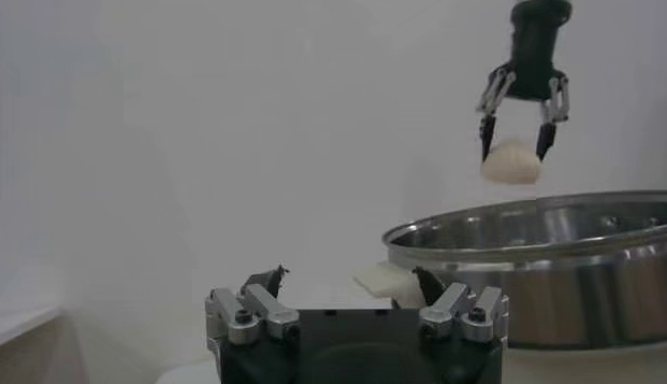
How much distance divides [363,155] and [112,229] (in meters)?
0.47

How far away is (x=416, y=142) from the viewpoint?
70.9 cm

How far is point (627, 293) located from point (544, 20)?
1.104 ft

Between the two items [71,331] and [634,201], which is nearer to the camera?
[634,201]

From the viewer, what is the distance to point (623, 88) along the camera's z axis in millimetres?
801

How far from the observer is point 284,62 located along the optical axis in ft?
2.17

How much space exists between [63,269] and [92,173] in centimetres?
17.4

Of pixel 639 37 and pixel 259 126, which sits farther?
pixel 639 37

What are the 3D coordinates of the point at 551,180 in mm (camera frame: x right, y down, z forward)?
(473, -25, 770)

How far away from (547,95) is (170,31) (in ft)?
1.99

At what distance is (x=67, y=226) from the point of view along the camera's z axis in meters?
0.60

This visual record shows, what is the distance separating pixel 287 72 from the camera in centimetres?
66.2

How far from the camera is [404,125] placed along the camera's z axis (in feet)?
2.31

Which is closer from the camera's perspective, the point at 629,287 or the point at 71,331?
the point at 629,287

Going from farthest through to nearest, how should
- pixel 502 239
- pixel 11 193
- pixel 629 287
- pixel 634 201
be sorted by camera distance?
pixel 11 193 > pixel 502 239 > pixel 634 201 > pixel 629 287

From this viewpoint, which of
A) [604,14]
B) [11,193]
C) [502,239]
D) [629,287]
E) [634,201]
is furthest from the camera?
[604,14]

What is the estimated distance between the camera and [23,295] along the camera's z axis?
0.60 meters

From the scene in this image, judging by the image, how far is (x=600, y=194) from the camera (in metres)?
0.42

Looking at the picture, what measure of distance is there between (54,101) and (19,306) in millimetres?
355

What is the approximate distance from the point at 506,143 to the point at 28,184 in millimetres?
753

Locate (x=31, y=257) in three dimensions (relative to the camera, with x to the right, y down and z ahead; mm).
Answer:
(-519, 113, 596)

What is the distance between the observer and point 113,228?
616 mm

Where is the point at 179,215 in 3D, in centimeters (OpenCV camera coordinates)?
(-27.7, 4.3, 63.5)
